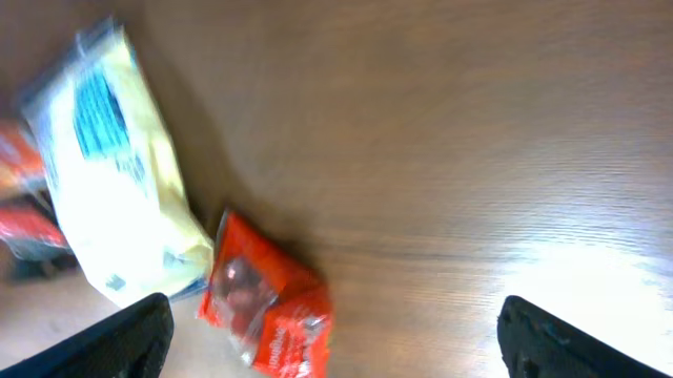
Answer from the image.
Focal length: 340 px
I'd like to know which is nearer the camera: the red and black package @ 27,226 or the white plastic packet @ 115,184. The white plastic packet
